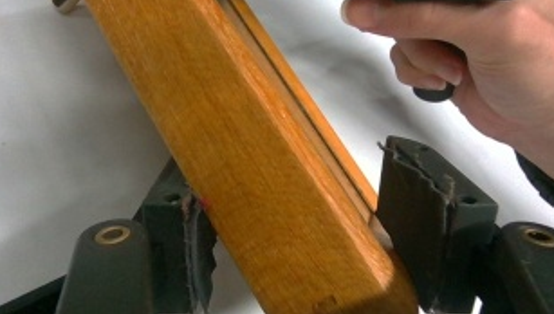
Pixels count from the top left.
estimated depth of the surface at 439,89: 21.4 centimetres
depth at the surface at 74,210: 12.5 centimetres
d(the surface at 453,47, the surface at 302,174): 15.0 centimetres
the surface at 262,96/the surface at 453,47 closer to camera: the surface at 262,96
nearer to lens (the surface at 69,147 / the surface at 302,174): the surface at 302,174
range to the surface at 78,222: 12.4 centimetres
the surface at 74,210 distance from the surface at 69,147: 2.4 centimetres
